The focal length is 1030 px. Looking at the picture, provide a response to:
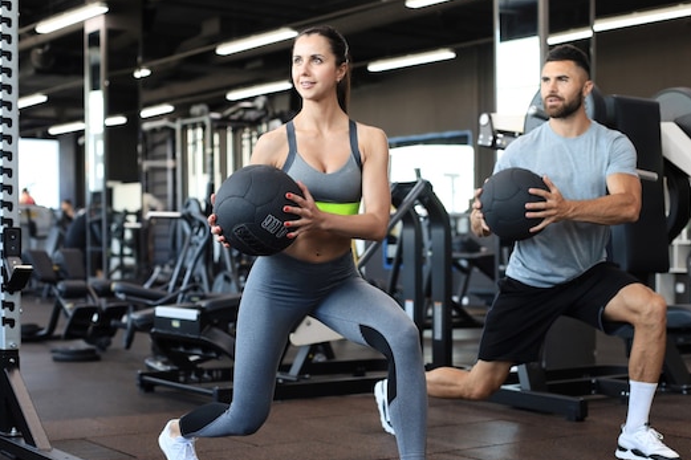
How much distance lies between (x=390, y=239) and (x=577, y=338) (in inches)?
60.4

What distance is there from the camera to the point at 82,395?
16.3ft

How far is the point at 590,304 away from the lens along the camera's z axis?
3.39m

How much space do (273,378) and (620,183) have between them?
1362mm

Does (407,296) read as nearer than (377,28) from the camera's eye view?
Yes

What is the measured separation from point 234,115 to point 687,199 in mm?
6886

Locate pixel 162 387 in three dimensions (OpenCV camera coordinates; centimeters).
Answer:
(-92, 80, 520)

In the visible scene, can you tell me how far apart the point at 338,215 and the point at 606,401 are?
2.72 metres

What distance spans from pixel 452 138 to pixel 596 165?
1044cm

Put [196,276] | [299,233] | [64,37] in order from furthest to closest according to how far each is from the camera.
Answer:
1. [64,37]
2. [196,276]
3. [299,233]

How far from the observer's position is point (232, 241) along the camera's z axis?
94.0 inches

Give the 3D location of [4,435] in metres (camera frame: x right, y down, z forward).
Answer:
(-1.14, 0.69, 3.47)

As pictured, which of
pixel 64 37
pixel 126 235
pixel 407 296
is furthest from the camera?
pixel 64 37

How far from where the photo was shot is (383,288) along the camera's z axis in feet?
22.2

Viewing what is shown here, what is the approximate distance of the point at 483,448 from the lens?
3598 mm

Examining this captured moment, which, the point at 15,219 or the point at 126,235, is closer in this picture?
the point at 15,219

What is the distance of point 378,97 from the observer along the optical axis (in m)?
15.3

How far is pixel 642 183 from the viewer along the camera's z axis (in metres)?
4.48

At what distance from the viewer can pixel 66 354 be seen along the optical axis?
6497mm

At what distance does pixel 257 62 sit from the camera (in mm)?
16195

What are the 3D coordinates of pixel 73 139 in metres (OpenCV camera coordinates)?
(-5.62, -1.86, 21.44)

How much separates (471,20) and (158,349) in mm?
9046

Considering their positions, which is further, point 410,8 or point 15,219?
point 410,8
